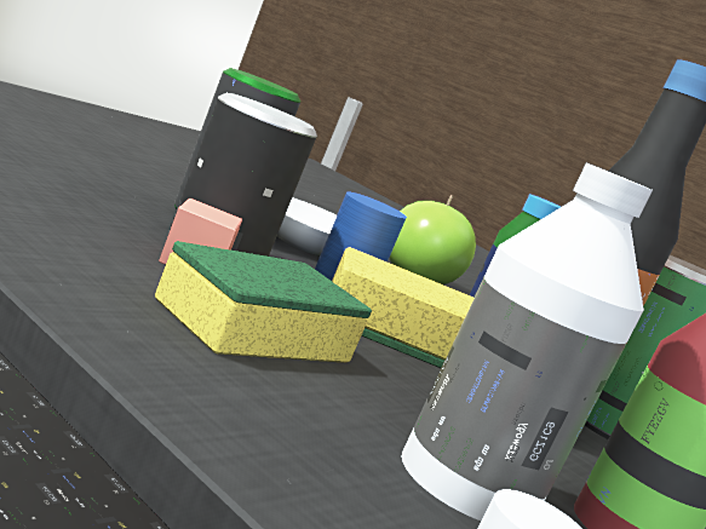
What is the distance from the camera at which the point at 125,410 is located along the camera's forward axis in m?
0.368

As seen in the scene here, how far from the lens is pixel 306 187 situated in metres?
1.117

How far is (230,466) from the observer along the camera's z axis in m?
0.355

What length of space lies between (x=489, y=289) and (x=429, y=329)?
0.640 feet

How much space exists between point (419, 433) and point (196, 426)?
4.26 inches

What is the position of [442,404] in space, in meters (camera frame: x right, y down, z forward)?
(0.040, 0.064, 0.413)

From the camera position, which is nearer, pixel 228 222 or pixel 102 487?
pixel 228 222

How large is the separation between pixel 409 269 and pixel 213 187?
0.842 ft

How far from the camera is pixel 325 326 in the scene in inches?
19.91

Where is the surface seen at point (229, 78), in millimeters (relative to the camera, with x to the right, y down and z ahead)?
(-95, -143, 687)

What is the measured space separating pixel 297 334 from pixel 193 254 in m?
0.072

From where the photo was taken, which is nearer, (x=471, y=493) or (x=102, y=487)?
(x=471, y=493)

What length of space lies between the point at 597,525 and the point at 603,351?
0.338ft

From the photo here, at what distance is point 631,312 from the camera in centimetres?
39.2

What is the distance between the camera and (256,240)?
0.620m

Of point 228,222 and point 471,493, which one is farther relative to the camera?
point 228,222

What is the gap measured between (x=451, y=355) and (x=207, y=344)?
0.128 m

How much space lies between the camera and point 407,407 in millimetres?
506

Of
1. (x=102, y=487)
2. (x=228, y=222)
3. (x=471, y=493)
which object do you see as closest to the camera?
(x=471, y=493)

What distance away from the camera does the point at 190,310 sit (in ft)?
1.567

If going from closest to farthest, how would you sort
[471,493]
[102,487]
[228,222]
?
[471,493], [228,222], [102,487]

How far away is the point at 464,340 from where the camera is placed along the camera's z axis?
0.413m

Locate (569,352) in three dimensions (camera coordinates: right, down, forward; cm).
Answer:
(9.1, 3.7, 38.8)
